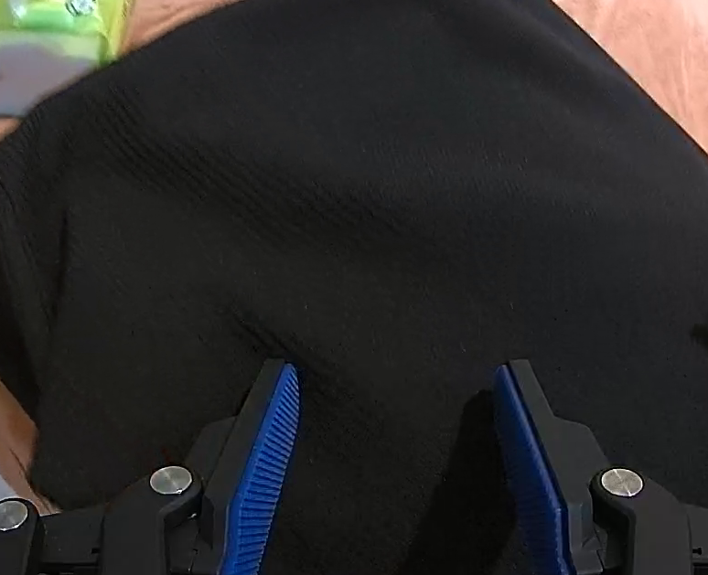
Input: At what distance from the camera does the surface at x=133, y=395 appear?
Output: Roughly 115 millimetres from the viewpoint.
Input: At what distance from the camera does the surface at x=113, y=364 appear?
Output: Roughly 118 millimetres from the viewpoint.
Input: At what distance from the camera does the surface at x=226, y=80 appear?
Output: Roughly 148 millimetres from the viewpoint.
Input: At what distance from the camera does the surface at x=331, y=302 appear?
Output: Roughly 131 millimetres from the viewpoint.
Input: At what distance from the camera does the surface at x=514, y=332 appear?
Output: Roughly 136 millimetres from the viewpoint.
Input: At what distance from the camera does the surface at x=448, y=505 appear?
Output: Roughly 117 millimetres from the viewpoint.
